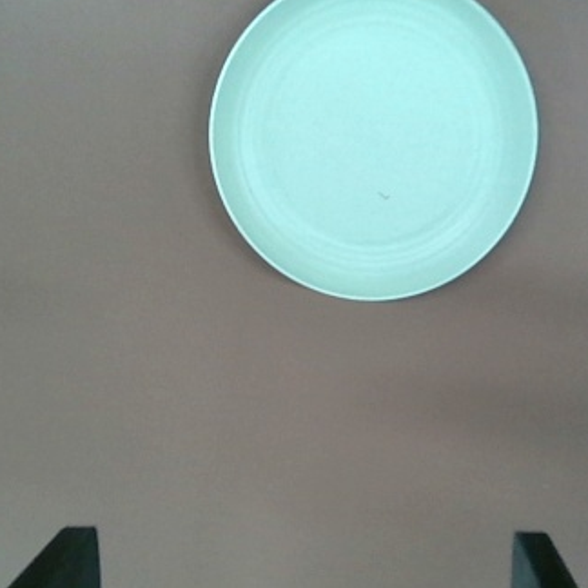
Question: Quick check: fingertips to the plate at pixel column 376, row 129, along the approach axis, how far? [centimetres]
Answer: 35 cm

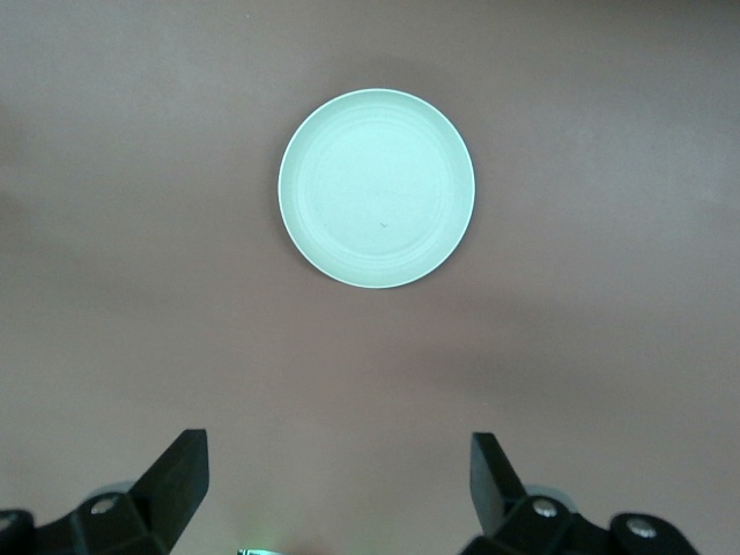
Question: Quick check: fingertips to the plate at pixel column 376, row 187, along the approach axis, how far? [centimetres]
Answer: 38 cm

